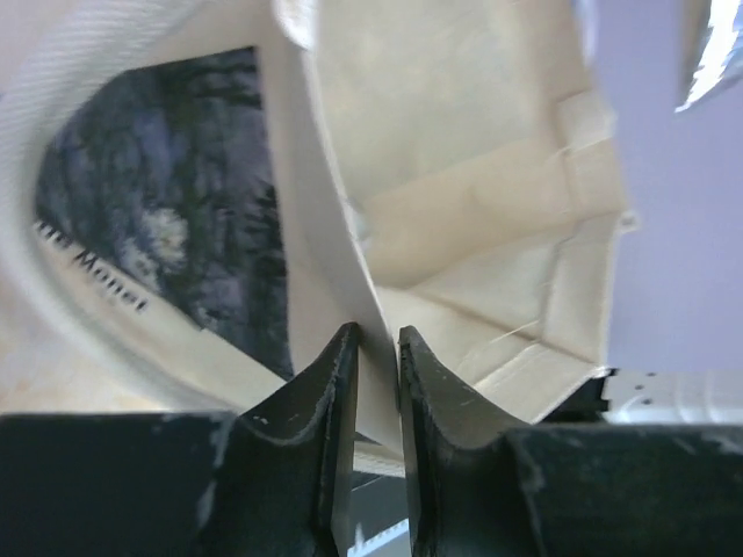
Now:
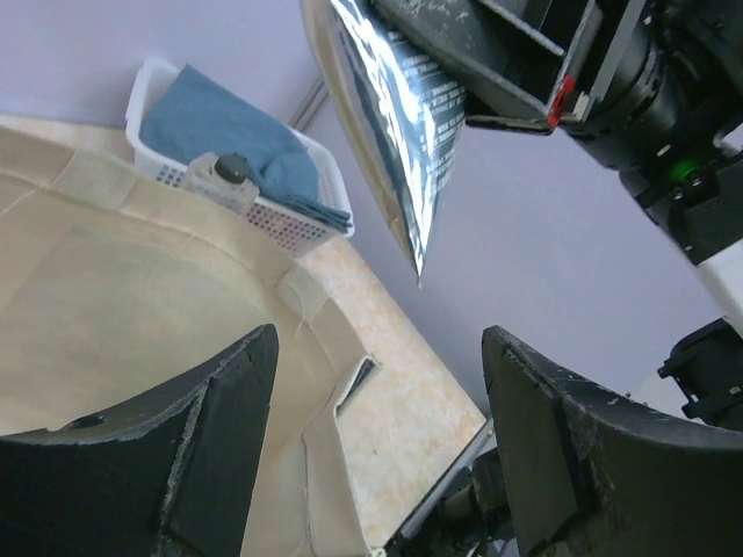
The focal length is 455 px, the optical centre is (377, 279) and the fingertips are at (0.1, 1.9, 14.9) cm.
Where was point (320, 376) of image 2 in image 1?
[558, 207]
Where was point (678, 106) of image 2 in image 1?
out of view
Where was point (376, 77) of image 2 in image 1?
out of view
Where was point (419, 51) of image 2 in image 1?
out of view
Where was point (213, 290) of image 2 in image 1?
[492, 76]
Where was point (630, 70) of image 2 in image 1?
out of view
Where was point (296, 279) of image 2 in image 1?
[584, 104]
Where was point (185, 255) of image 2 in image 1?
[496, 21]
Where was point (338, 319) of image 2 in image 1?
[608, 161]
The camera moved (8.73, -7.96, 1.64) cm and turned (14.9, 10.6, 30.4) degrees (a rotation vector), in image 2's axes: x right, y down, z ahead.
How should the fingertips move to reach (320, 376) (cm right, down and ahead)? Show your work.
Match in image 1: (558, 207)
Lens distortion: small
Corrected for the turn = (558, 207) rotated by (-14.9, -10.6, -30.4) degrees = (440, 267)
Parallax in x = 440 − 320 = 120 px
Pixels from centre = 440 − 377 = 63 px
Depth = (focal length × move right − pixels from centre × move ahead) ÷ parallax = (455 × 8.73 − 63 × 1.64) ÷ 120 = (3972.15 − 103.32) ÷ 120 = 3868.83 ÷ 120 = 32.2 cm
Right of the camera = (x − centre x) × depth ÷ focal length = (320 − 377) × 32.2 ÷ 455 = -4.0 cm
Down from the camera = (y − centre y) × depth ÷ focal length = (376 − 279) × 32.2 ÷ 455 = 6.9 cm
From the fingertips = (right, down, depth) − fingertips = (-4.0, 6.9, 32.2) − (0.1, 1.9, 14.9) = (-4.1, 5.0, 17.3) cm
Between the fingers? no
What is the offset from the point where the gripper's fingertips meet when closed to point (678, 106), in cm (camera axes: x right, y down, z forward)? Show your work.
Match in image 1: out of view, so can't triangulate
Depth ≈ 23.3 cm
Right of the camera ≈ 15.7 cm
Down from the camera ≈ -9.0 cm
From the fingertips = (right, down, depth) − fingertips = (15.7, -9.0, 23.3) − (0.1, 1.9, 14.9) = (15.6, -10.9, 8.4) cm
Between the fingers? no
